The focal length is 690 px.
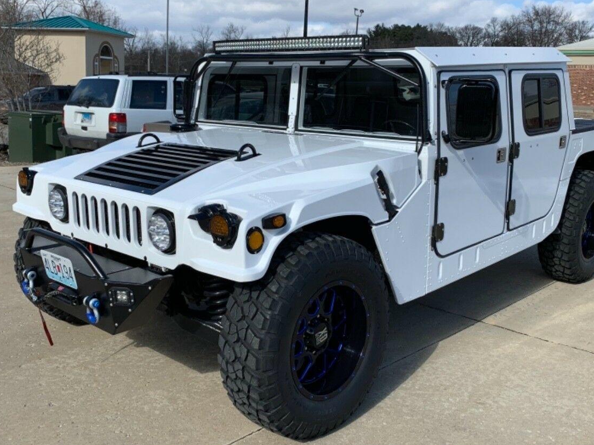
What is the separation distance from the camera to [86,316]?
3.30m

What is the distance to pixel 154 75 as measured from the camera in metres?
12.4

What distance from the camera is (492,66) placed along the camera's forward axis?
14.5ft

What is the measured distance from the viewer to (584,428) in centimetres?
341

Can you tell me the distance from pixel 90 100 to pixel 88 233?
364 inches

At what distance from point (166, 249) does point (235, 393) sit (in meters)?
0.72

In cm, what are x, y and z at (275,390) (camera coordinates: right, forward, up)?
(-9, 303, -73)

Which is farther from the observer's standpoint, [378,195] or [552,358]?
[552,358]

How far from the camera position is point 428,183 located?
3.81 metres

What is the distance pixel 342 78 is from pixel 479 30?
3763cm

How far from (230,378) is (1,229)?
494 centimetres

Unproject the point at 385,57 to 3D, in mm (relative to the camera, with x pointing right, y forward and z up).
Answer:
(514, 3980, 956)

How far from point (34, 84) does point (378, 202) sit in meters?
15.5

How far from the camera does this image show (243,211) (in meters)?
2.93

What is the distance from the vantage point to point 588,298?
17.8 feet

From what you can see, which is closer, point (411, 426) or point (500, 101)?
point (411, 426)

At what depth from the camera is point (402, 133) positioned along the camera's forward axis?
13.1ft

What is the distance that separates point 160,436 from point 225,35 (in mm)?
45440

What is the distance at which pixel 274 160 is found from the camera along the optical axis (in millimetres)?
3677

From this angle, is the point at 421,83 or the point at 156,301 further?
the point at 421,83

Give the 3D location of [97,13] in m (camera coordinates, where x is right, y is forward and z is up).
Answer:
(-18.32, 63.26, 19.24)
